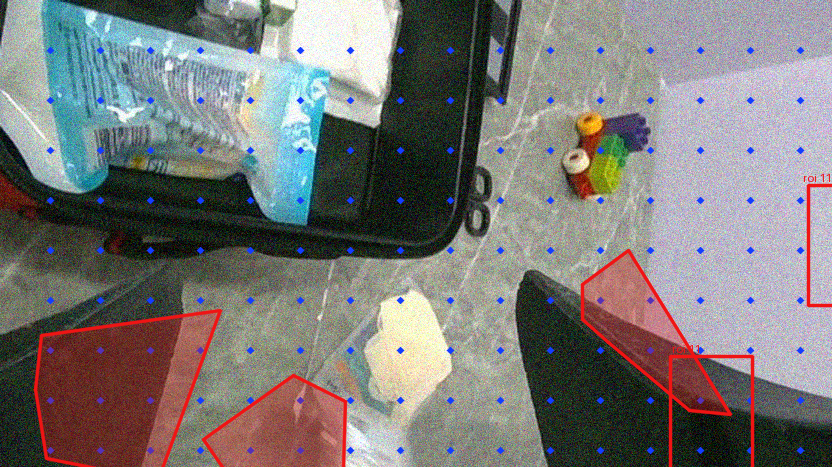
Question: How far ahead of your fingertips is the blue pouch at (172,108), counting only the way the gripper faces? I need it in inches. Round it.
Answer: 5 inches

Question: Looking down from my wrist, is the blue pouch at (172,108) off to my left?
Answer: Yes

